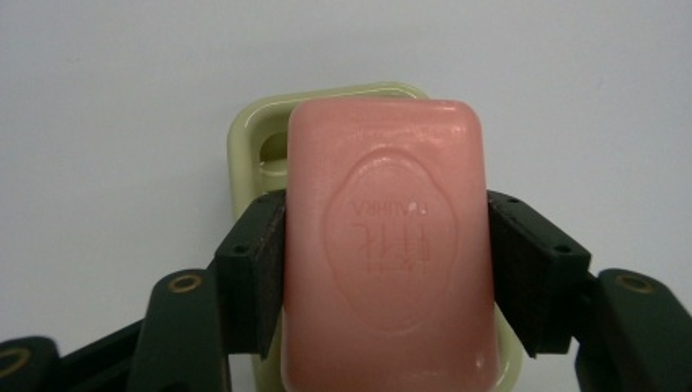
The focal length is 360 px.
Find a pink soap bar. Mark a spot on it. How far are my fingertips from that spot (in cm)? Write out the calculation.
Where the fingertips would meet: at (376, 219), depth ≈ 11.4 cm
Pink soap bar: at (390, 319), depth ≈ 7.7 cm
Forward = object depth - fingertip depth = 7.7 - 11.4 = -3.7 cm
Right of the fingertips ≈ 0.0 cm
Down from the fingertips ≈ 1.9 cm
Total distance = √(forward² + right² + down²) = √((-3.7)² + 0.0² + 1.9²) = 4.2 cm
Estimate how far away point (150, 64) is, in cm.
17.8
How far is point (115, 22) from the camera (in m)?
0.186
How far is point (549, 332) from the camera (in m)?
0.071
